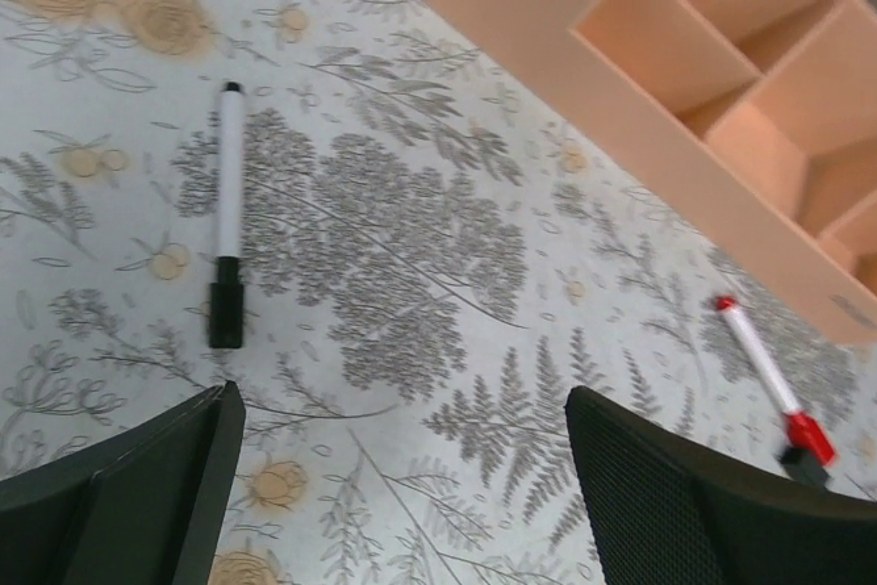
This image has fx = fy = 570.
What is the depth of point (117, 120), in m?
0.21
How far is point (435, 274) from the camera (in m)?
0.25
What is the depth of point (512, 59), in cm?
26.7
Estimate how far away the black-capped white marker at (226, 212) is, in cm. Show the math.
Actual size ≈ 10.3 cm
Edges: (226, 83), (226, 347)
Apparent size = 347 − 83 = 264 px
Distance from the camera = focal length × actual size ÷ apparent size = 570 × 10.3 ÷ 264 = 22.2 cm
